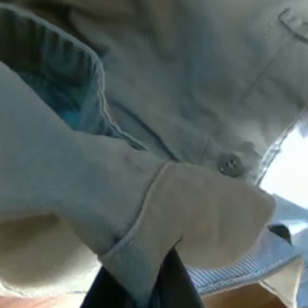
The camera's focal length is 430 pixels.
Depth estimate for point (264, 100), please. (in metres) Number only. 0.284
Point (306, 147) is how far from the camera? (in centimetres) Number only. 30.1
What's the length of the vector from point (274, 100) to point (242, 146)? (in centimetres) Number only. 3.7
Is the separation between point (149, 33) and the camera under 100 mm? no
